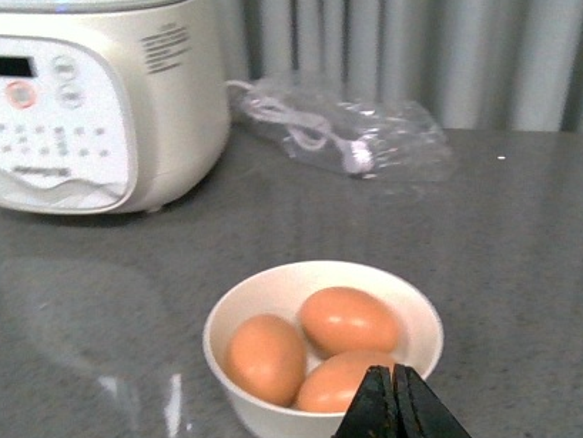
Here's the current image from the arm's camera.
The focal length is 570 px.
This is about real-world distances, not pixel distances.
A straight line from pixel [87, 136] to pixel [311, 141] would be 24.5 centimetres long.
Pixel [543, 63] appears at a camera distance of 64.0 centimetres.
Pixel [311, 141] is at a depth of 60.2 centimetres.
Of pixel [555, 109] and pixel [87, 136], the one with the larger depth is pixel [555, 109].
